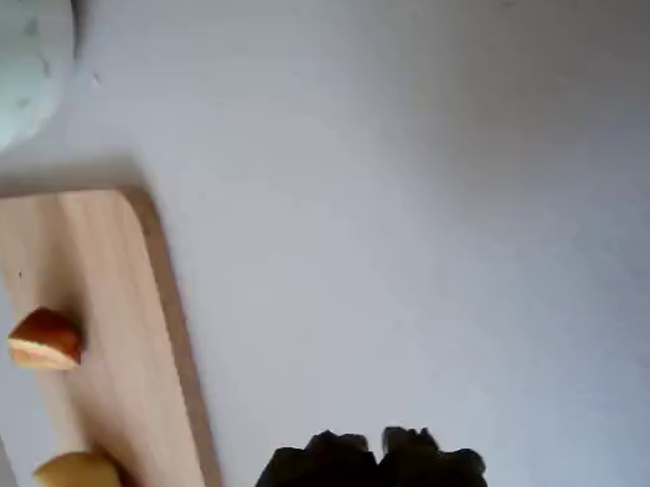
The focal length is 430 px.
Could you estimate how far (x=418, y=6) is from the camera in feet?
0.335

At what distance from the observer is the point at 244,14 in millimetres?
123

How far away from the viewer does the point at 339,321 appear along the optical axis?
0.139 meters

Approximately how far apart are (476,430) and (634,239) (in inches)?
2.58

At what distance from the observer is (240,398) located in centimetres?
17.6

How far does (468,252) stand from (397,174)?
0.027 m

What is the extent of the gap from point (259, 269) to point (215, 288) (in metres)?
0.026

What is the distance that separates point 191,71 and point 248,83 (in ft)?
0.075

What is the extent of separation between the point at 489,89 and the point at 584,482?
0.102 m

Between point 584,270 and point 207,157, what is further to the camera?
point 207,157

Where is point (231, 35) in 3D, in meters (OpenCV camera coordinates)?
(-0.027, -0.060, 0.127)

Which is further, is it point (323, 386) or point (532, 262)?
point (323, 386)

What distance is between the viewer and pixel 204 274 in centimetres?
16.4

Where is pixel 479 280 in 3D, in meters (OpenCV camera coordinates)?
(0.039, 0.010, 0.114)

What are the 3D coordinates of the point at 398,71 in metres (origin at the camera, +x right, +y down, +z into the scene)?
(0.017, -0.041, 0.108)

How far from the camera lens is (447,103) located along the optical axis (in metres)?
0.106

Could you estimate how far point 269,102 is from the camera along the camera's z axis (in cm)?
12.7

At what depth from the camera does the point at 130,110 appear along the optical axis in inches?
6.13

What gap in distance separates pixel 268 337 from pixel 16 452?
37.7 cm

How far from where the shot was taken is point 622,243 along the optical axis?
9.8cm

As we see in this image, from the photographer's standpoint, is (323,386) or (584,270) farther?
(323,386)
